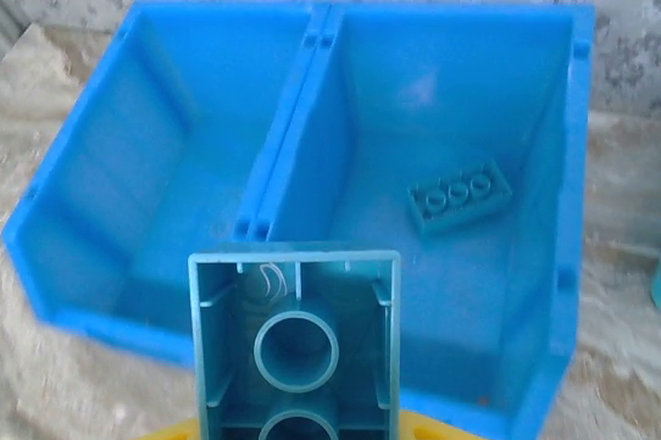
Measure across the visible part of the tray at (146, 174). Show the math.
Actual span ≈ 30.5 cm
Edge pixels: (21, 198), (580, 228)
Span in the image = √((580 - 21)² + (228 - 198)²) = 560 px
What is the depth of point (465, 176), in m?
0.337
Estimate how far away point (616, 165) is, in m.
0.342
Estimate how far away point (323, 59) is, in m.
0.288
